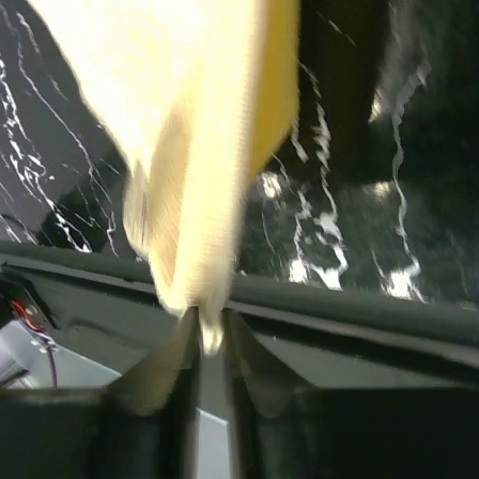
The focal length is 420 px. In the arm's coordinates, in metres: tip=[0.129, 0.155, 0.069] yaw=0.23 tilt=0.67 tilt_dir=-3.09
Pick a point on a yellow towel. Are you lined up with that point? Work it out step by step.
Yellow towel: pixel (188, 80)
Going straight down, the gripper lands at: (294, 231)
Error right in the picture ≈ -0.041 m
Error up in the picture ≈ 0.061 m
Picture right, in the arm's axes = (cos(yaw), sin(yaw)) = (cos(0.23), sin(0.23)) = (0.974, 0.228)
Picture up, in the arm's axes = (-sin(yaw), cos(yaw)) = (-0.228, 0.974)
Move = error right × picture right + error up × picture up = -0.041 × (0.974, 0.228) + 0.061 × (-0.228, 0.974) = (-0.054, 0.050) m
Goal = tip + move = (0.129, 0.155) + (-0.054, 0.050) = (0.075, 0.205) m
Length of the move = √((-0.054)² + 0.050²) = 0.074 m
Lined up (within 0.02 m)? 0.074 ≥ 0.02, so no
